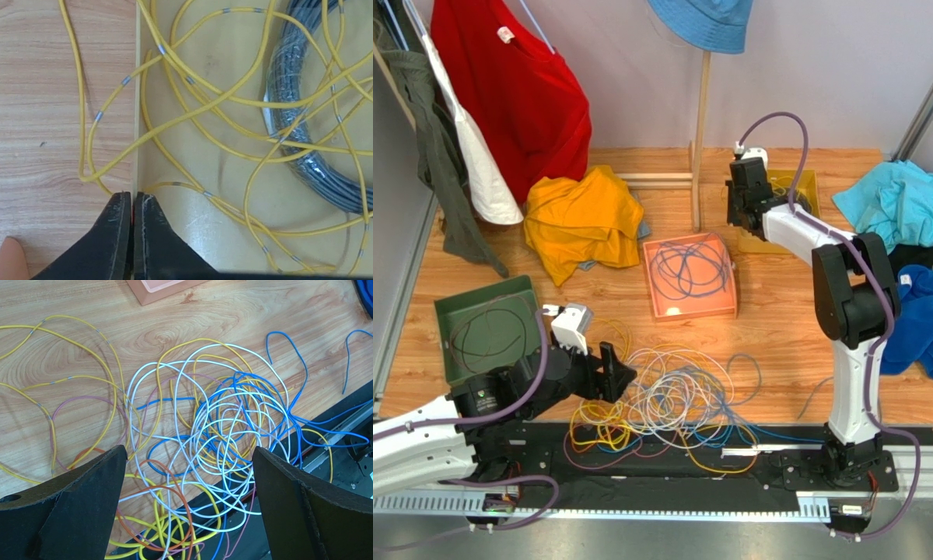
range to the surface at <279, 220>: 204 mm
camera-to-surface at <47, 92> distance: 193 mm
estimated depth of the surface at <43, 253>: 192 mm
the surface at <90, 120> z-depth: 195 mm
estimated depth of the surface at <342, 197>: 200 mm
